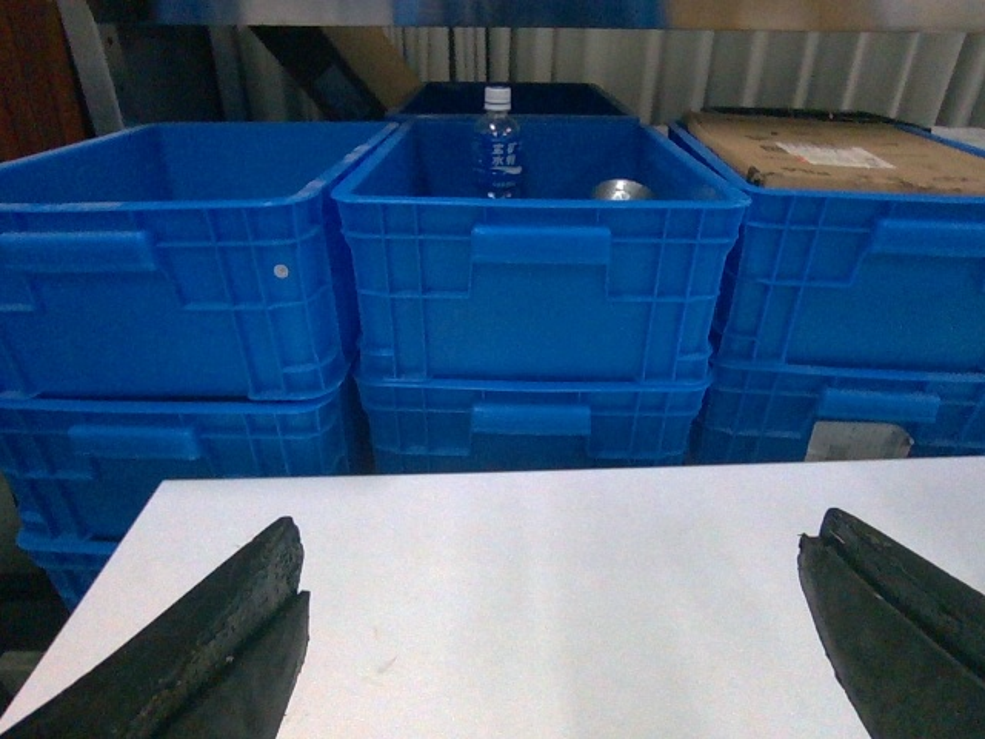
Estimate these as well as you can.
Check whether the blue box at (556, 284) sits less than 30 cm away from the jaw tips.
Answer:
Nope
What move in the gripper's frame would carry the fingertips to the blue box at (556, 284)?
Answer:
3.2 cm right, 11.0 cm down, 38.4 cm forward
